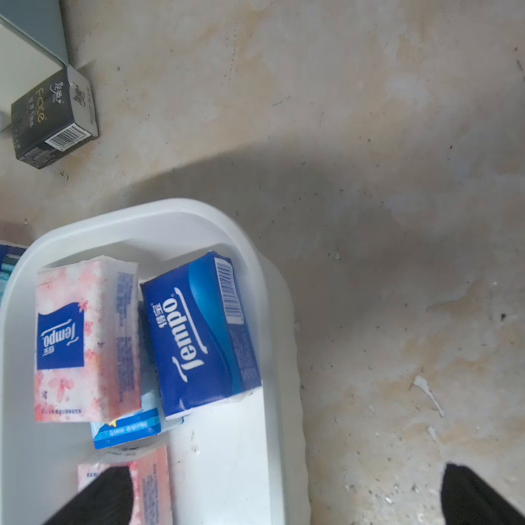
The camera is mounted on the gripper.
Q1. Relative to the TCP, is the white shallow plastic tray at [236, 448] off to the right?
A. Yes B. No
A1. B

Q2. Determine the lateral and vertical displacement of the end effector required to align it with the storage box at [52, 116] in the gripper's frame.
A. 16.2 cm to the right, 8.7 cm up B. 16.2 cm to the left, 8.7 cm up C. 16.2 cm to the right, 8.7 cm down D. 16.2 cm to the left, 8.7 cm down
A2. B

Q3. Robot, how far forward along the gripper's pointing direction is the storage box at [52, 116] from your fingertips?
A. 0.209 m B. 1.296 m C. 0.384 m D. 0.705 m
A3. A

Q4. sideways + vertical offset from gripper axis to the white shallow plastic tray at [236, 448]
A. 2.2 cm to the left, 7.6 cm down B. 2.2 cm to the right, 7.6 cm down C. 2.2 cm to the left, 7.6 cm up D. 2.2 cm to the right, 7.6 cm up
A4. A

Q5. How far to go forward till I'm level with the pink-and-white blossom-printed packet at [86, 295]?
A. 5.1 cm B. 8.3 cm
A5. B

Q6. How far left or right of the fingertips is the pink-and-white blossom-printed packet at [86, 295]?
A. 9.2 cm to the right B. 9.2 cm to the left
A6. B

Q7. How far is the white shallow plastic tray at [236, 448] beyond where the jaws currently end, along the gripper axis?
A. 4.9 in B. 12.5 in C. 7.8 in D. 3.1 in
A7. D

